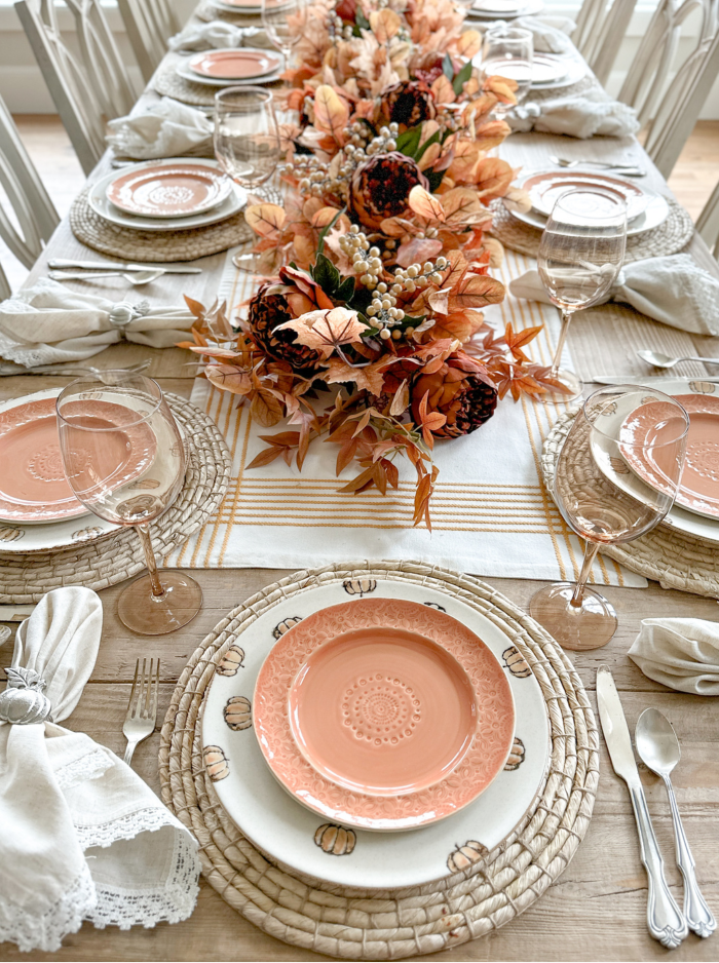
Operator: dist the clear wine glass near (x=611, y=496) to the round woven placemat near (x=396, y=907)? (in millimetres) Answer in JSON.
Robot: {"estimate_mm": 382}
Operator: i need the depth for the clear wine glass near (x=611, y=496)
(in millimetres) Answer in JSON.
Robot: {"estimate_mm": 1006}
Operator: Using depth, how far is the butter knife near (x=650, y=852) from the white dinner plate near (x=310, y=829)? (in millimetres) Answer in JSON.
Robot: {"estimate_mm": 263}
